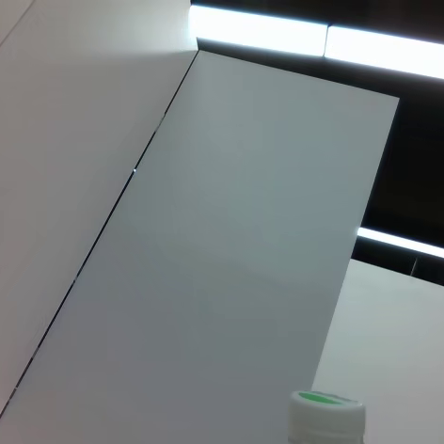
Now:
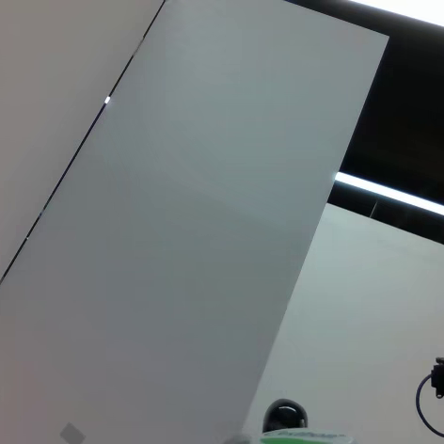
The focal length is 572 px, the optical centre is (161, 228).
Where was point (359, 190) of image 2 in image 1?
[396, 248]
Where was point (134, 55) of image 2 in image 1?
[155, 132]
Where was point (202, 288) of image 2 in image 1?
[232, 350]
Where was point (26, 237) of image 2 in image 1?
[59, 308]
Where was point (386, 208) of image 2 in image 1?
[427, 265]
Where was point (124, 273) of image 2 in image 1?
[154, 338]
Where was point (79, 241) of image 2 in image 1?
[109, 309]
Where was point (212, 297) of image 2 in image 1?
[241, 359]
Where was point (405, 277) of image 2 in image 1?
out of view
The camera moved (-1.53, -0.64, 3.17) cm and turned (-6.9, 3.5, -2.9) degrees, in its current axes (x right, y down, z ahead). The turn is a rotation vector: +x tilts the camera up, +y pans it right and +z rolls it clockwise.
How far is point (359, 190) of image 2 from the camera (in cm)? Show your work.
Same point in image 1: (396, 248)
Lens distortion: small
With the camera's turn undone = (396, 248) rotated by (6.9, -3.5, 2.9) degrees = (357, 190)
Disparity in x = 357 − 359 = -2 px, too small to triangulate
Depth ≈ 446.9 cm
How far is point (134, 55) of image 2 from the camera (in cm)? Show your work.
Same point in image 1: (155, 132)
Lens distortion: small
With the camera's turn undone = (155, 132) rotated by (6.9, -3.5, 2.9) degrees = (126, 58)
Disparity in x = 126 − 134 = -8 px, too small to triangulate
Depth ≈ 102.6 cm
